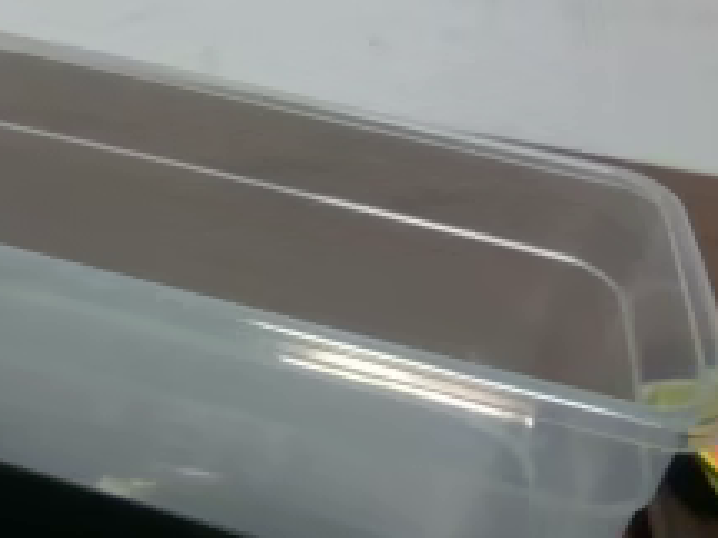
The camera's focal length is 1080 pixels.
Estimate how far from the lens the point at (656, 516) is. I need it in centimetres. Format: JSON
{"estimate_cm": 37.5}

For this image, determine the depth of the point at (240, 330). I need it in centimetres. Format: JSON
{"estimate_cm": 25.2}

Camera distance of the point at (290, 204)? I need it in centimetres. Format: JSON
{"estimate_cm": 37.6}

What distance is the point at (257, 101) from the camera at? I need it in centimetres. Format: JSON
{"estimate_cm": 35.7}

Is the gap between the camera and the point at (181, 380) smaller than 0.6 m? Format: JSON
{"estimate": true}

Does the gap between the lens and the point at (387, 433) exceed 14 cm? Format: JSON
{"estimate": true}

